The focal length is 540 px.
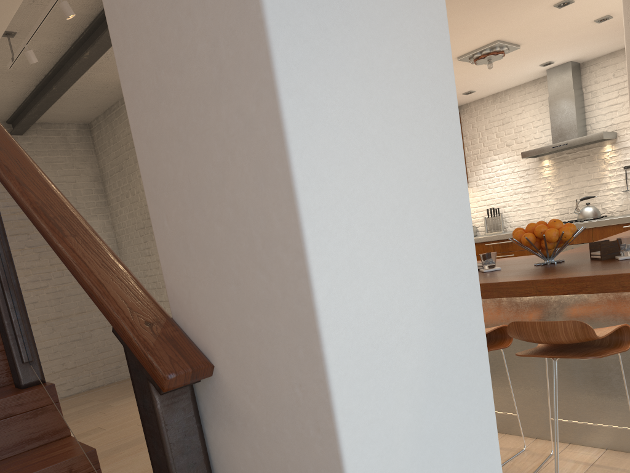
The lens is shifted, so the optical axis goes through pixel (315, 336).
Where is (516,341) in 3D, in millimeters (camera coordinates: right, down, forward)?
(1067, 26, 2839)

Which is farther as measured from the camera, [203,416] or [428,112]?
[203,416]

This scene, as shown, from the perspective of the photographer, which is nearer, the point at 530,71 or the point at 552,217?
the point at 530,71

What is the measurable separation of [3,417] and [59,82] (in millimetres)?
3836

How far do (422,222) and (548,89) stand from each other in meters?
6.91

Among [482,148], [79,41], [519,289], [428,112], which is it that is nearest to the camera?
[428,112]

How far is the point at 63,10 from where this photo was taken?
309 cm

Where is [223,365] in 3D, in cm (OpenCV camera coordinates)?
(-17, 5, 100)

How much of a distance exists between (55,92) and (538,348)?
4561mm

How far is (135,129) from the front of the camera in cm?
103

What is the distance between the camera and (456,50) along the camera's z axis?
5207 millimetres

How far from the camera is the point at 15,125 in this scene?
18.5 feet

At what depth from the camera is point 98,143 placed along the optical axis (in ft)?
20.4

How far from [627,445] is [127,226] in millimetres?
5449

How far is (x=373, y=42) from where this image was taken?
2.80 feet

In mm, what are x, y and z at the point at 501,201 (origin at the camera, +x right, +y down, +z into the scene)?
(2683, -1951, 7732)

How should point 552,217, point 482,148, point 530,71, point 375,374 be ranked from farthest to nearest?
point 482,148 → point 552,217 → point 530,71 → point 375,374

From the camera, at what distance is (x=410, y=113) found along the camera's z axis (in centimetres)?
92

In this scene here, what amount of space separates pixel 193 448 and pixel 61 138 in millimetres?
6113

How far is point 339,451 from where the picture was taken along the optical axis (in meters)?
0.82

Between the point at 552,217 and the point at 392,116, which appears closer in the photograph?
the point at 392,116

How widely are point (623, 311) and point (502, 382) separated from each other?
739 mm

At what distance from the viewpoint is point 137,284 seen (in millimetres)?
1146
